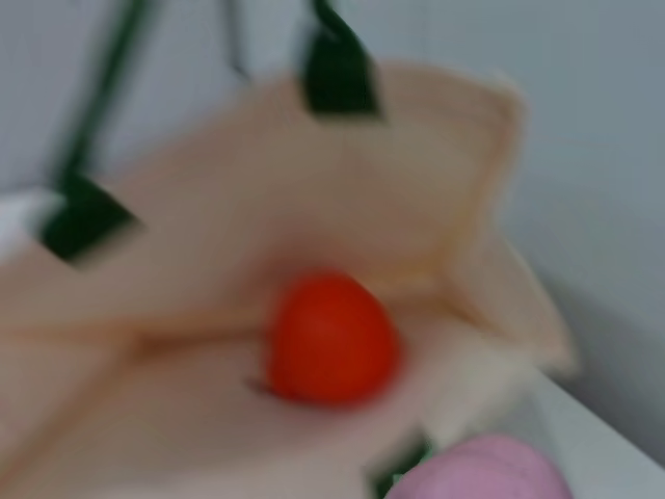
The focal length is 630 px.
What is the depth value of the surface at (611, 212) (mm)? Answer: 407 mm
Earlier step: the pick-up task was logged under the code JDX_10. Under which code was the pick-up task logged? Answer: The pick-up task was logged under the code JDX_10.
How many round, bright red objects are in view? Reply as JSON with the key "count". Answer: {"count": 1}
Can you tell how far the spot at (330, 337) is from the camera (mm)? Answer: 357 mm
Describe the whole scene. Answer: A blurry close-up shows an open, pale beige bag with dark green handles, with a rounded bright red object at its opening. A rounded pink object pokes in at the bottom edge, and the background is plain grey.
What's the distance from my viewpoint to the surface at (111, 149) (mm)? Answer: 773 mm
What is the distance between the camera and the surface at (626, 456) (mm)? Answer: 351 mm
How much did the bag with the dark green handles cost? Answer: Can't tell from the photo.
